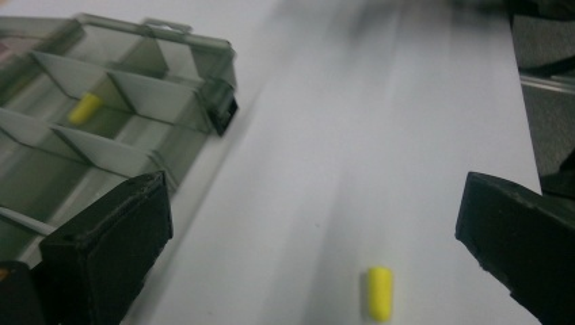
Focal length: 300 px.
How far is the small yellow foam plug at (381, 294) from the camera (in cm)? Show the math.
True span ≈ 1.1 cm
Opposite edges: (369, 294), (392, 294)
Span in pixels = 392 - 369 = 23 px
Distance = focal length * true span / span in pixels = 300 * 1.1 / 23 = 14.3 cm
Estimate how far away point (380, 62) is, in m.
0.254
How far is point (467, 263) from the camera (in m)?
0.163
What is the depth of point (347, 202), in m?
0.183
